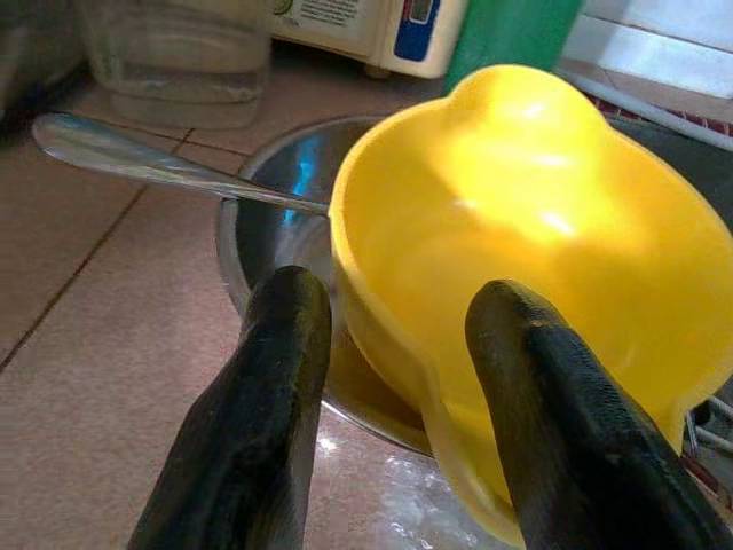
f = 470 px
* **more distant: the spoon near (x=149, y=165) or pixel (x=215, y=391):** spoon near (x=149, y=165)
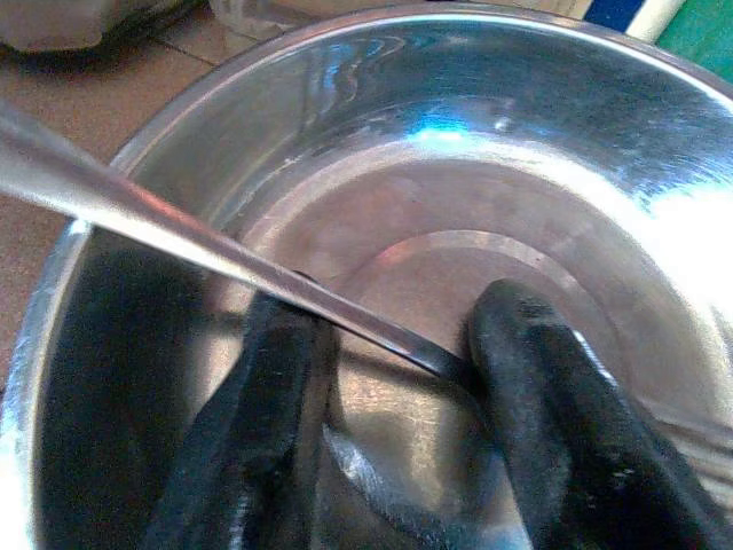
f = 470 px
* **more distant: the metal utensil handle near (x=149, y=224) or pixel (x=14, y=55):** pixel (x=14, y=55)
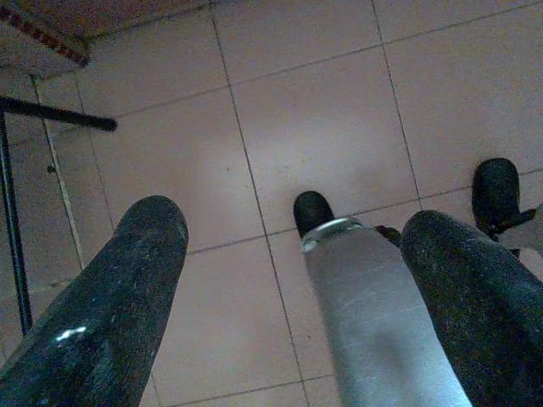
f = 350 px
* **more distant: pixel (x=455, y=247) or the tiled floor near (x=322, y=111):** tiled floor near (x=322, y=111)
